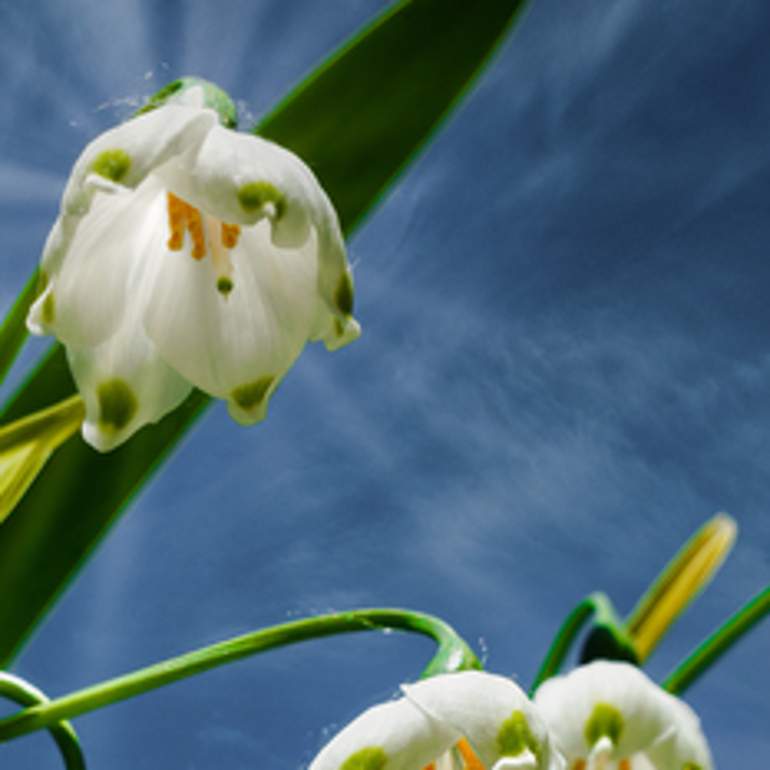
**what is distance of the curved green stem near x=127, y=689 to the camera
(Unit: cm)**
~18.9 cm.

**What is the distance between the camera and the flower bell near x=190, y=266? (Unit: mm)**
~190 mm.

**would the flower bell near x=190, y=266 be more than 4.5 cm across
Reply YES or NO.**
NO.

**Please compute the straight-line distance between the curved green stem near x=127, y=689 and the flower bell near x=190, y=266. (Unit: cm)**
~3.1 cm.

